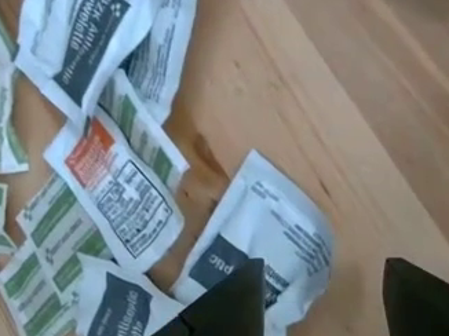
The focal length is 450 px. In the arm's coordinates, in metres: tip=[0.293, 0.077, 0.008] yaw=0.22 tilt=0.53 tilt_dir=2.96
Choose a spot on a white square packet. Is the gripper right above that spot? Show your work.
White square packet: at (261, 248)
Going straight down, the gripper lands at: (355, 255)
Error right in the picture ≈ -0.029 m
Error up in the picture ≈ -0.002 m
Picture right, in the arm's axes = (cos(yaw), sin(yaw)) = (cos(0.22), sin(0.22)) = (0.976, 0.218)
Picture up, in the arm's axes = (-sin(yaw), cos(yaw)) = (-0.218, 0.976)
Move = error right × picture right + error up × picture up = -0.029 × (0.976, 0.218) + (-0.002) × (-0.218, 0.976) = (-0.028, -0.008) m
Goal = tip + move = (0.293, 0.077) + (-0.028, -0.008) = (0.265, 0.069) m
Length of the move = √((-0.028)² + (-0.008)²) = 0.029 m
Lined up (within 0.02 m)? 0.029 ≥ 0.02, so no
